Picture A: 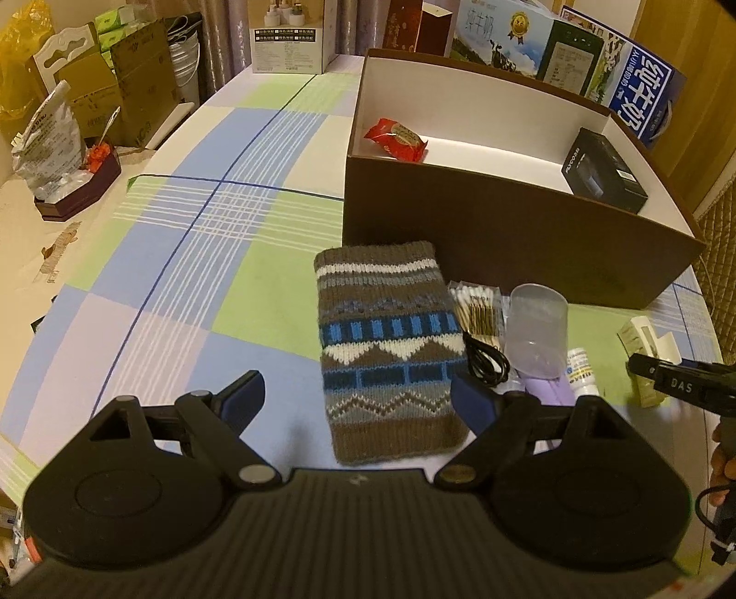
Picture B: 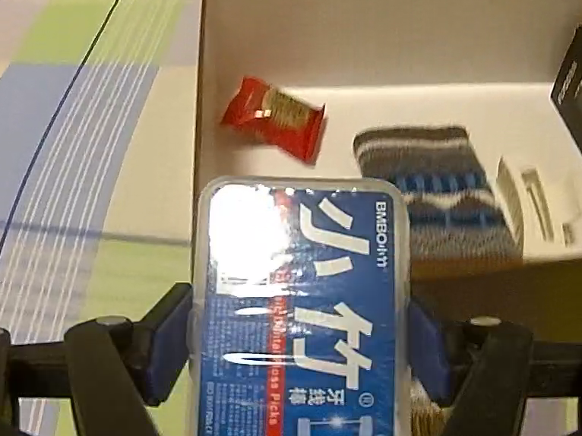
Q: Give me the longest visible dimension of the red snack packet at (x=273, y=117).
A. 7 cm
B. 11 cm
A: A
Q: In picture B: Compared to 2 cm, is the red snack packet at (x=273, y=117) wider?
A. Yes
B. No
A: A
